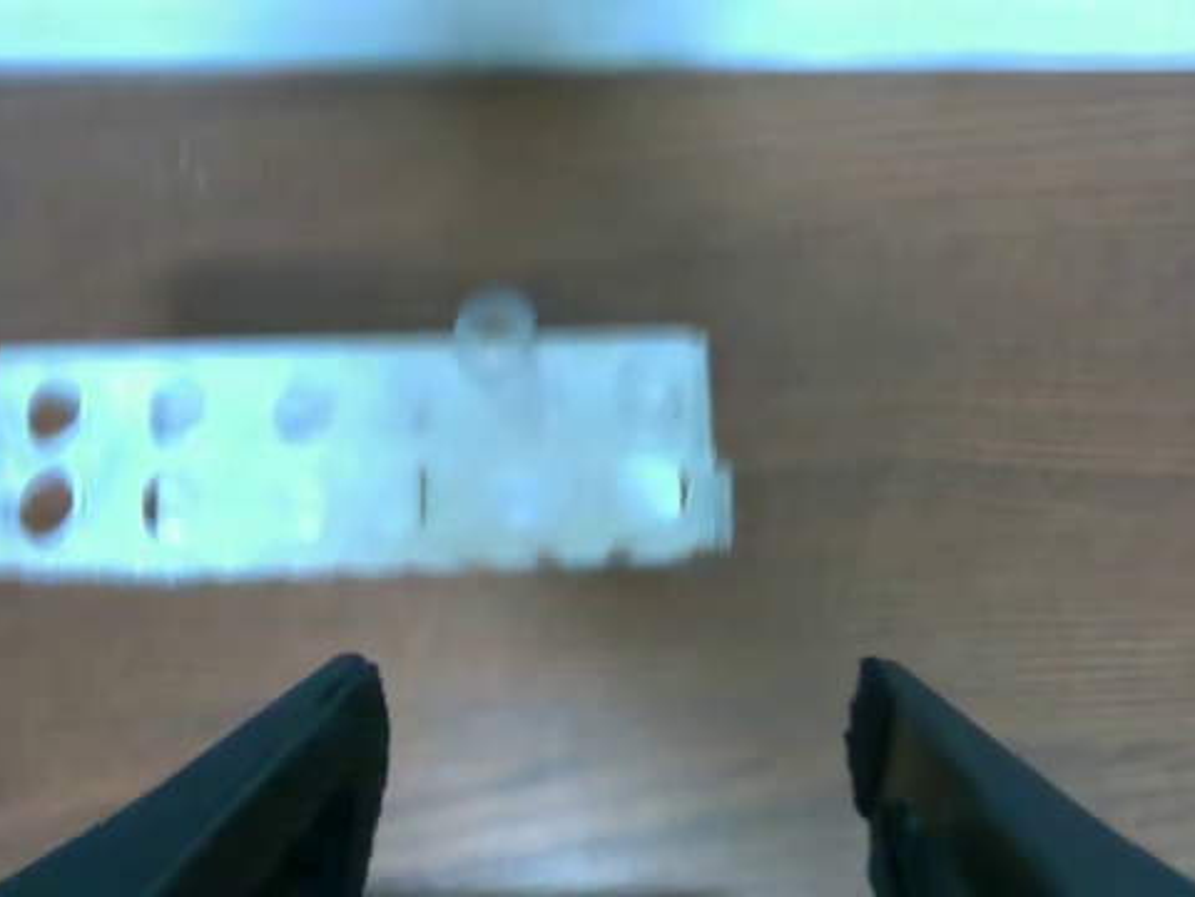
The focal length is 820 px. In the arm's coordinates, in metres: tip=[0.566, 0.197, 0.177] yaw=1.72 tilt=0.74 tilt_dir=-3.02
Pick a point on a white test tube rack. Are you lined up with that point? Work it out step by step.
White test tube rack: pixel (342, 462)
Where the gripper would land if lowered vertically: (601, 678)
Gap right in the image ≈ -0.069 m
Gap up in the image ≈ 0.054 m
Image right, in the arm's axes = (cos(yaw), sin(yaw)) = (cos(1.72), sin(1.72)) = (-0.149, 0.989)
Image up, in the arm's axes = (-sin(yaw), cos(yaw)) = (-0.989, -0.149)
Move = gap right · image right + gap up · image up = -0.069 · (-0.149, 0.989) + 0.054 · (-0.989, -0.149) = (-0.043, -0.076) m
New position = tip + move = (0.566, 0.197) + (-0.043, -0.076) = (0.523, 0.121) m
Distance to move = √((-0.043)² + (-0.076)²) = 0.087 m
Lined up (within 0.02 m)? 0.087 ≥ 0.02, so no
